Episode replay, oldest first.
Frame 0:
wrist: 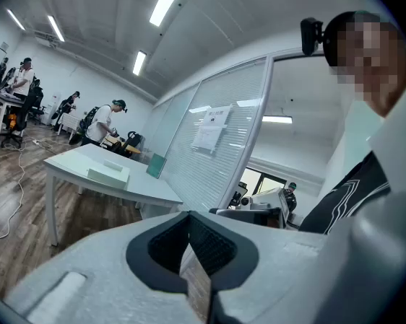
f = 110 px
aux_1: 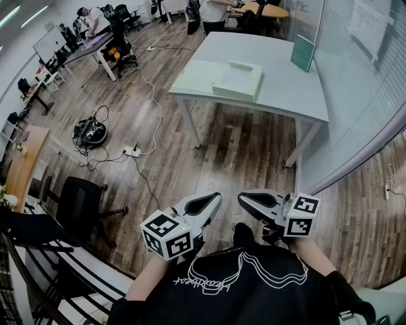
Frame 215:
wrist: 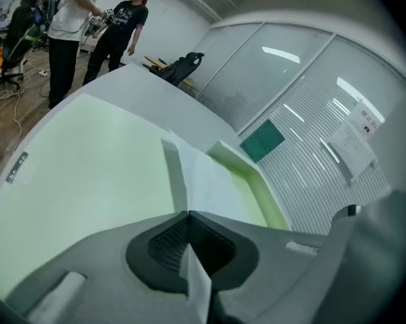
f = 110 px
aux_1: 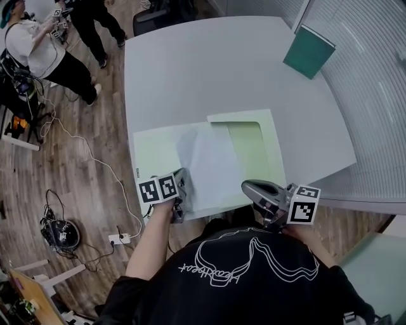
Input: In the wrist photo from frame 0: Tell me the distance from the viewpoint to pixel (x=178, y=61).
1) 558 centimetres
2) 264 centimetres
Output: 2
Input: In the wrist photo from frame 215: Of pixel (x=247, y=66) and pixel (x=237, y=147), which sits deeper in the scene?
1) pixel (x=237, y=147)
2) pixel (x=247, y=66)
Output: 2
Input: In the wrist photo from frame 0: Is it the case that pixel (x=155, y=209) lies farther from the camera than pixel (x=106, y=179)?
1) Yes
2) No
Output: 1
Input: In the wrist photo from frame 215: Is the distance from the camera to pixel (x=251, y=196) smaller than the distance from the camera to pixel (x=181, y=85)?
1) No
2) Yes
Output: 2
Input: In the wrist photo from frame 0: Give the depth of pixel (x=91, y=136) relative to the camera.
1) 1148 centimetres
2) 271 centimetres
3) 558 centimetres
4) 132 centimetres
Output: 4
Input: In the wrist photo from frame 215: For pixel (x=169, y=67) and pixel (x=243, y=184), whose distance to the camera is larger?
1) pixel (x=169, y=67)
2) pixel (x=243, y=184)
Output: 1
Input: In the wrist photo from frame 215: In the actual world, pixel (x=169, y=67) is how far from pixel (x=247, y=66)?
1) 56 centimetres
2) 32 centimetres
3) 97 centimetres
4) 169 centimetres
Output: 3
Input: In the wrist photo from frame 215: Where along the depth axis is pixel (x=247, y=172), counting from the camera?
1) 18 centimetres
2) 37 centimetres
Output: 2
